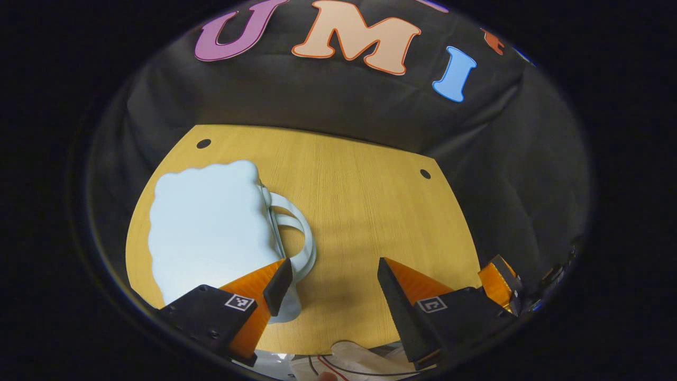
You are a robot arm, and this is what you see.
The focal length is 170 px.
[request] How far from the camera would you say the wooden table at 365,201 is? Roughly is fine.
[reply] 43 cm
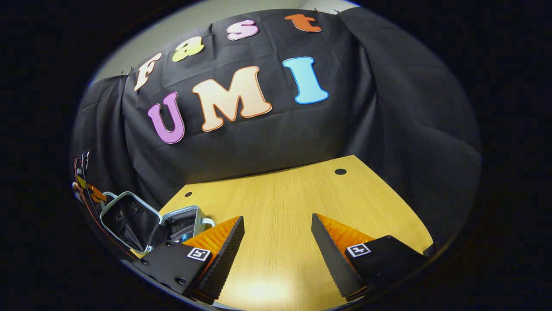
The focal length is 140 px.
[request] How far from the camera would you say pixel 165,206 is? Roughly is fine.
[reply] 64 cm
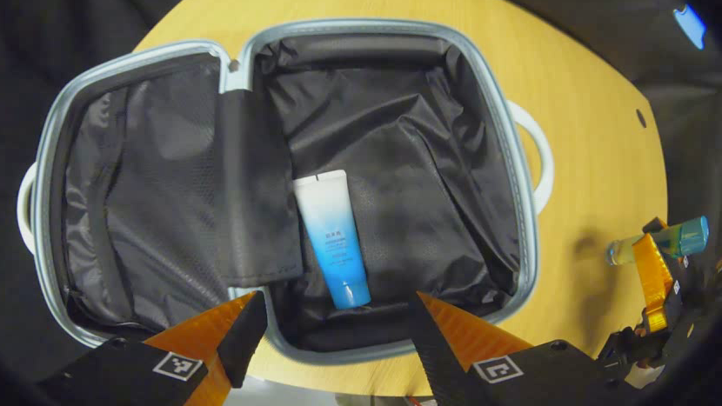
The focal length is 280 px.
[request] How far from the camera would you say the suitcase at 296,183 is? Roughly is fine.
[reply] 23 cm
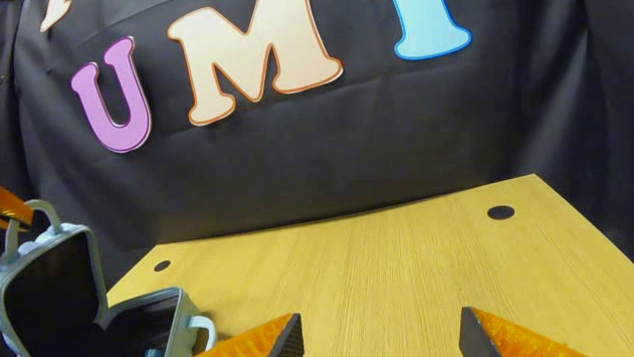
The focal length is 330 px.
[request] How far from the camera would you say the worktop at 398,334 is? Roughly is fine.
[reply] 39 cm
